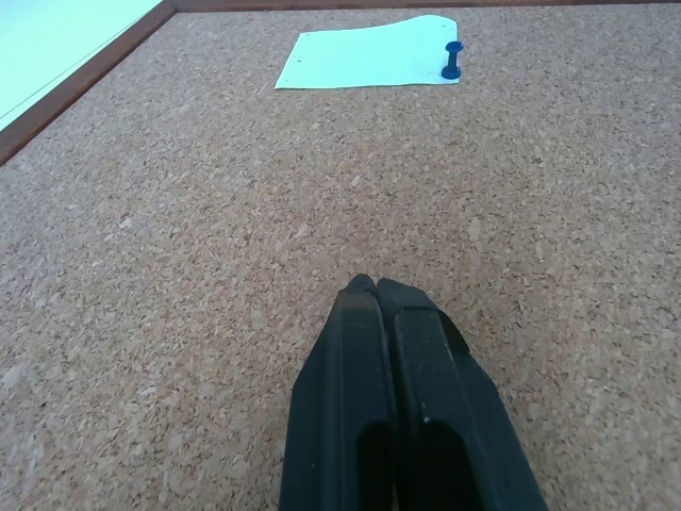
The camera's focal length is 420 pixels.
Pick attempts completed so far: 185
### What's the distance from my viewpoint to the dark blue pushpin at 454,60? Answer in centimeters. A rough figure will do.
16

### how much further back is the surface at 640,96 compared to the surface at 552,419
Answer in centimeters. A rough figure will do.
6

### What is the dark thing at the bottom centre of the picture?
It is a pair of closed gripper fingers.

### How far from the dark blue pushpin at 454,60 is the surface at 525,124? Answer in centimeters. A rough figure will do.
4

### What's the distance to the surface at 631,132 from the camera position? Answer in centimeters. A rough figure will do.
13

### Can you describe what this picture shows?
A dark two-fingered gripper with its fingers closed points at a speckled brown cork board with a wooden frame, where a pale mint-coloured piece of paper is held by a blue pushpin.

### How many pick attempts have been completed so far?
So far, 185 pick attempts have been completed.

